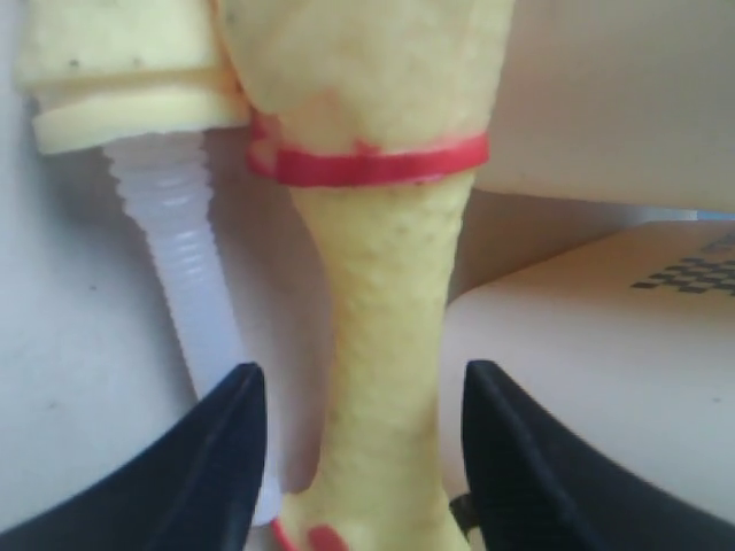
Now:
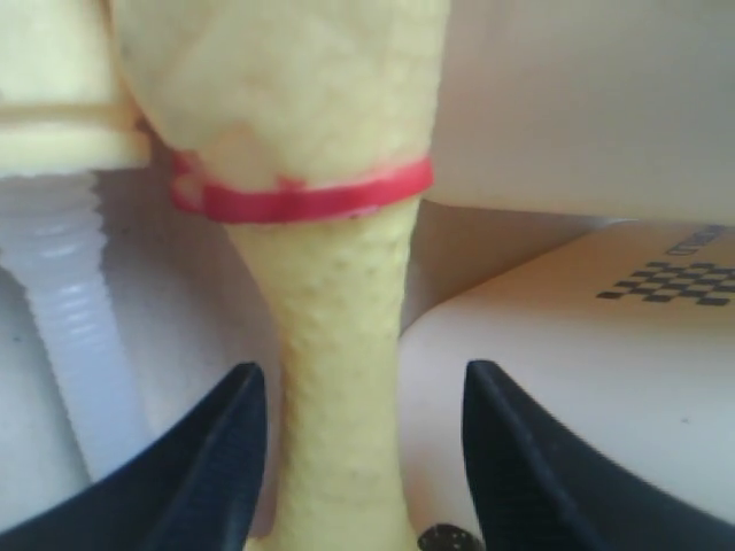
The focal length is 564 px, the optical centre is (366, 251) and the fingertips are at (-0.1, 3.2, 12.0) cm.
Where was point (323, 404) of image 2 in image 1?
[374, 364]
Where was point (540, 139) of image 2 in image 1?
[589, 127]
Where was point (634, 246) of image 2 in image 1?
[668, 243]
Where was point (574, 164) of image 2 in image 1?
[620, 153]
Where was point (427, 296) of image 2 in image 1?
[466, 280]
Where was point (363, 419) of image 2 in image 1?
[410, 380]
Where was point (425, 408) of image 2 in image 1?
[457, 381]
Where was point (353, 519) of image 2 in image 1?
[392, 474]
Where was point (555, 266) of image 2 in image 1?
[589, 258]
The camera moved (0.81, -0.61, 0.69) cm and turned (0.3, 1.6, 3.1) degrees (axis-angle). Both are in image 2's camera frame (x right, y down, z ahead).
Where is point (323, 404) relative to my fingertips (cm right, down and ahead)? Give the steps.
Match in image 1: (374, 364)
Lens distortion: small
Corrected for the turn = (374, 364) rotated by (-0.3, -1.6, -3.1) degrees = (364, 367)
Parallax in x = 364 − 323 = 41 px
Pixels from centre = 364 − 366 = -2 px
Depth = (focal length × move right − pixels from centre × move ahead) ÷ parallax = (564 × 0.81 − (-2) × 0.69) ÷ 41 = (456.84 − (-1.38)) ÷ 41 = 458.22 ÷ 41 = 11.2 cm
Right of the camera = (x − centre x) × depth ÷ focal length = (323 − 366) × 11.2 ÷ 564 = -0.9 cm
Down from the camera = (y − centre y) × depth ÷ focal length = (404 − 251) × 11.2 ÷ 564 = 3.0 cm
Offset = (right, down, depth) − fingertips = (-0.9, 3.0, 11.2) − (-0.1, 3.2, 12.0) = (-0.8, -0.2, -0.8) cm
Is that point where the fingertips would close? yes
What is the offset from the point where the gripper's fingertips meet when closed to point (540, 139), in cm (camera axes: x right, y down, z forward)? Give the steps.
Match in image 1: (589, 127)
Lens distortion: small
Corrected for the turn = (589, 127) rotated by (-0.3, -1.6, -3.1) degrees = (564, 120)
Parallax in x = 564 − 540 = 24 px
Pixels from centre = 564 − 366 = 198 px
Depth = (focal length × move right − pixels from centre × move ahead) ÷ parallax = (564 × 0.81 − 198 × 0.69) ÷ 24 = (456.84 − 136.62) ÷ 24 = 320.22 ÷ 24 = 13.3 cm
Right of the camera = (x − centre x) × depth ÷ focal length = (540 − 366) × 13.3 ÷ 564 = 4.1 cm
Down from the camera = (y − centre y) × depth ÷ focal length = (139 − 251) × 13.3 ÷ 564 = -2.6 cm
Offset = (right, down, depth) − fingertips = (4.1, -2.6, 13.3) − (-0.1, 3.2, 12.0) = (4.2, -5.8, 1.3) cm
Is that point where the fingertips would close? no
